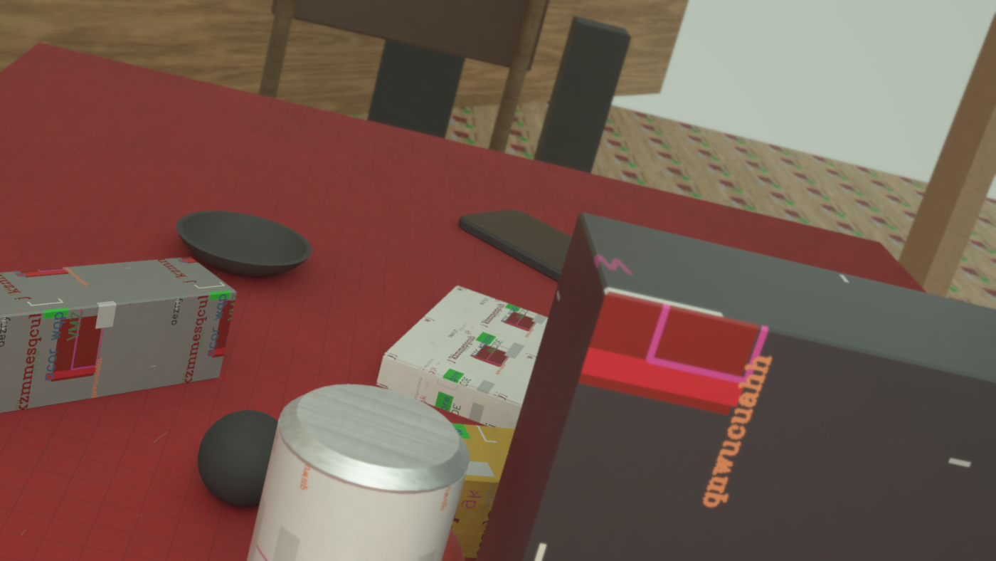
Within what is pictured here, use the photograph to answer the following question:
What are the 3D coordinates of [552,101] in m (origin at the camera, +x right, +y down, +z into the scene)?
(0.127, -0.418, 3.130)

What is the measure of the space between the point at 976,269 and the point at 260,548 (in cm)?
427.3

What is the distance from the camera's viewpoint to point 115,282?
24.03 inches

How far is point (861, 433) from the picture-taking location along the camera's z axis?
0.34m

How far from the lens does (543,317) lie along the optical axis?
31.12 inches

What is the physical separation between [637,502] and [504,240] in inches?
23.35

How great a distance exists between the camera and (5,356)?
56.2 cm

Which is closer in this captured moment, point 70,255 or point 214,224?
point 70,255

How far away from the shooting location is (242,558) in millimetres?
522

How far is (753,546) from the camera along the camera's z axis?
351 mm

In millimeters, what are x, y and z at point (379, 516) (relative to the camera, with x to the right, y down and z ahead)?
(-30, 60, 344)

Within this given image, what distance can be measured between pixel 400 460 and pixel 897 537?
0.13 m

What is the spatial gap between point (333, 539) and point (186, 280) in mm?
311

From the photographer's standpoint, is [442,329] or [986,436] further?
[442,329]

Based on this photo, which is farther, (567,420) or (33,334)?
(33,334)

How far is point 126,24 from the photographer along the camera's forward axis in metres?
3.27

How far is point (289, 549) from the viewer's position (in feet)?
1.16
